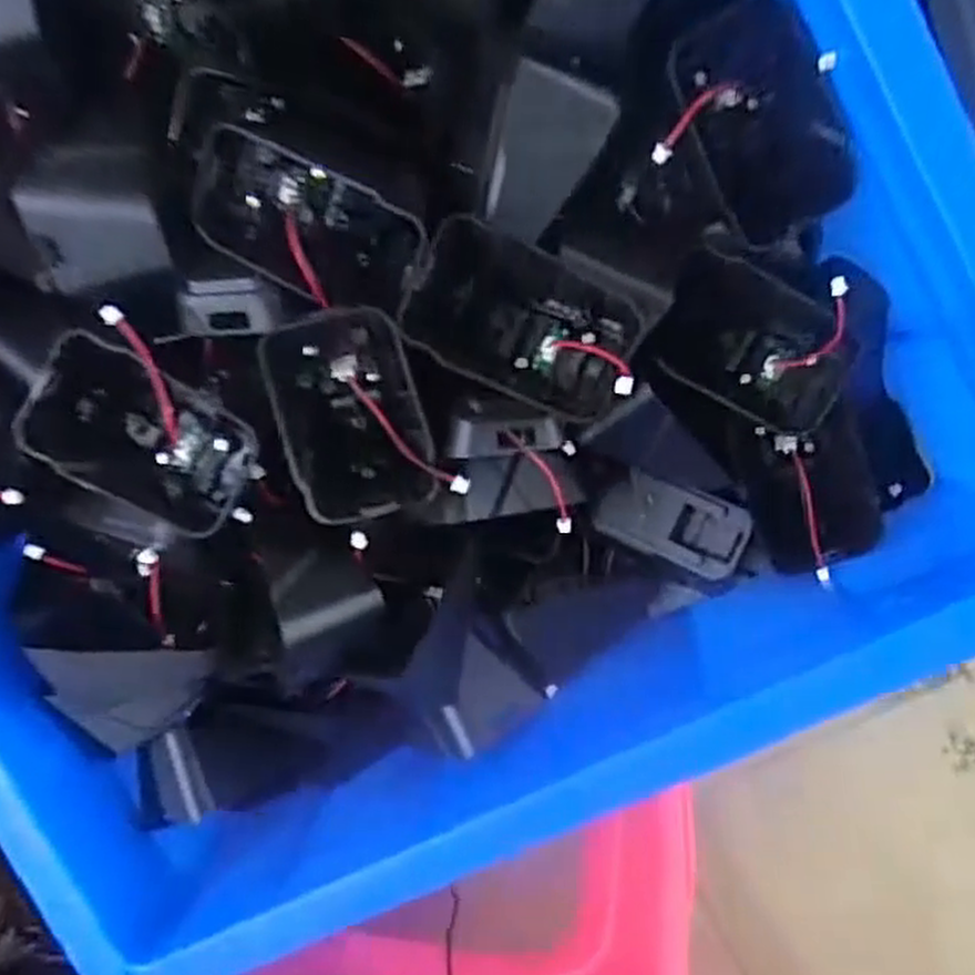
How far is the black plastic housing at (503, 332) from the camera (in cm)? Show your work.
Endpoints: (419, 265), (627, 365)
Physical size ≈ 7.4 cm
Apparent size = √((627 - 419)² + (365 - 265)²) = 231 px
Focal length ≈ 880 px
Depth = focal length · physical size / apparent size = 880 · 7.4 / 231 = 28.2 cm
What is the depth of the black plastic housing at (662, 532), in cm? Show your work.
Endpoints: (602, 492), (744, 553)
Physical size ≈ 6.1 cm
Apparent size = √((744 - 602)² + (553 - 492)²) = 155 px
Depth = focal length · physical size / apparent size = 880 · 6.1 / 155 = 34.6 cm
